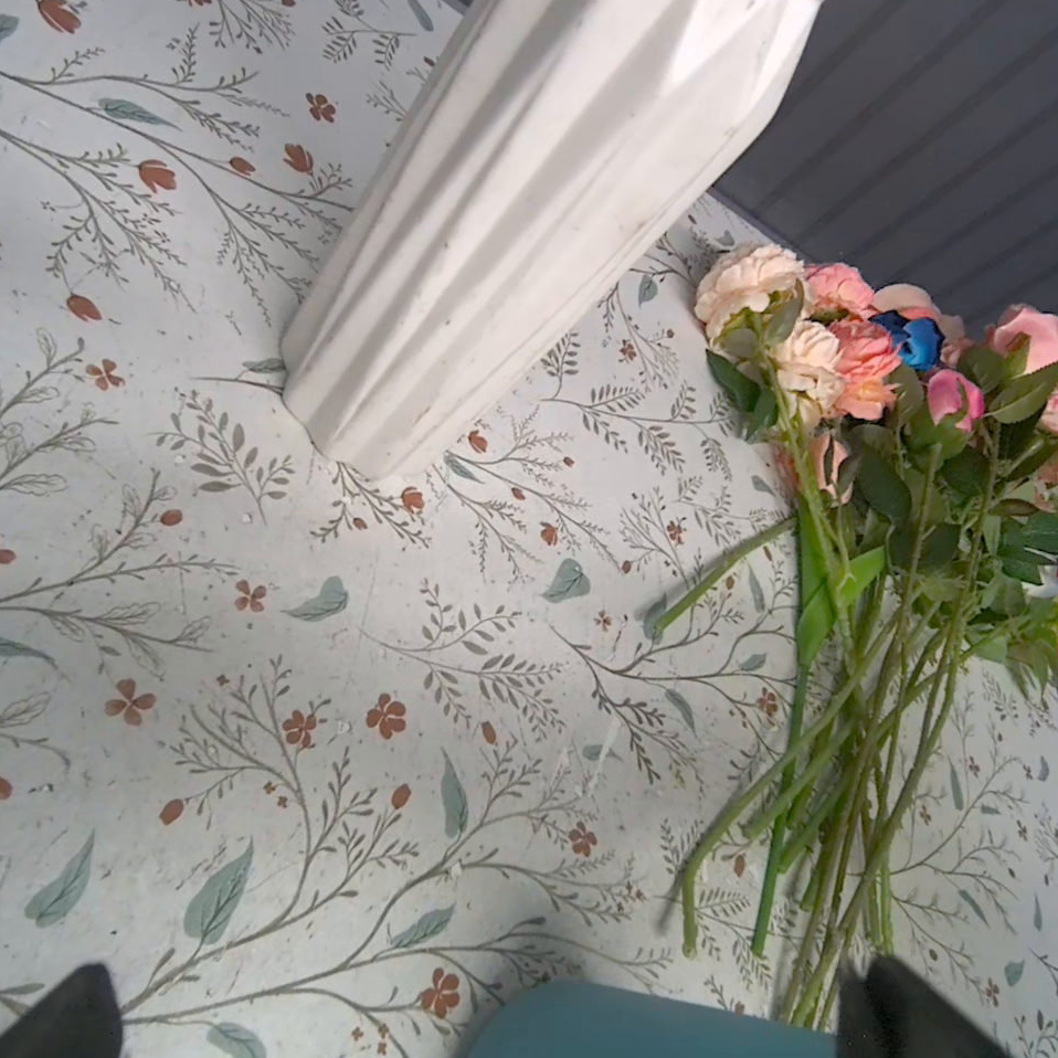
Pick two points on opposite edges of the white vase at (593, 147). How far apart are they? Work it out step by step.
Actual size ≈ 7.4 cm
Endpoints: (459, 27), (673, 219)
Size in pixels = √((673 − 459)² + (219 − 27)²) = 288 px
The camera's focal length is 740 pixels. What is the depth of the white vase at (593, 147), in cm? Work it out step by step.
Depth = focal length × actual size / size in pixels = 740 × 7.4 / 288 = 19.0 cm
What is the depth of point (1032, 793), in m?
0.573
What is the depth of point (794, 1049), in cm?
19.1
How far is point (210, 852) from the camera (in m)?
0.244
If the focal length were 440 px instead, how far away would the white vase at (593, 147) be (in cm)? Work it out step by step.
Depth = focal length × actual size / size in pixels = 440 × 7.4 / 288 = 11.3 cm
